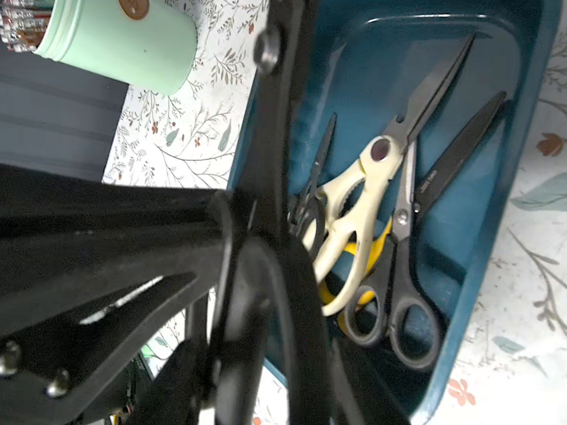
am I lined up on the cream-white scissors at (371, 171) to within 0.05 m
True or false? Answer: false
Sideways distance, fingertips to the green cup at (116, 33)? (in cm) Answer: 16.7 to the left
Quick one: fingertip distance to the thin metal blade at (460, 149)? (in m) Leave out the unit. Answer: 0.166
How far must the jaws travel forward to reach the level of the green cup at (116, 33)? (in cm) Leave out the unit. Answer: 31.8
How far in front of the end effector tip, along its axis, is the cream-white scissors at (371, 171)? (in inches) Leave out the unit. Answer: 5.6
